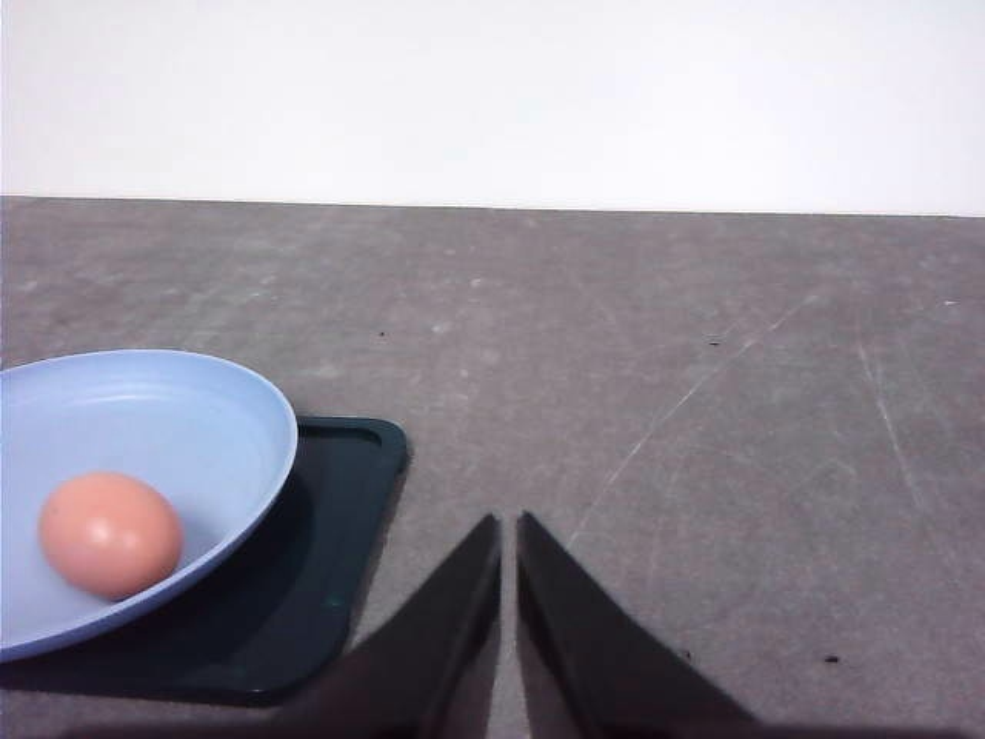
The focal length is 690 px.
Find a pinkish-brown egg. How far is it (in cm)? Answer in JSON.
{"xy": [108, 527], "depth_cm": 25.9}
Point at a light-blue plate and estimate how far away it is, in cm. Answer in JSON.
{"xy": [193, 424], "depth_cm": 36.5}
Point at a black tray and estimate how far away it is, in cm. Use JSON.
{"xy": [257, 627], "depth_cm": 26.6}
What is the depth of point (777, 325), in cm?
50.0
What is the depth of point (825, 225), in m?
0.692
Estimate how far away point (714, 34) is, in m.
0.641
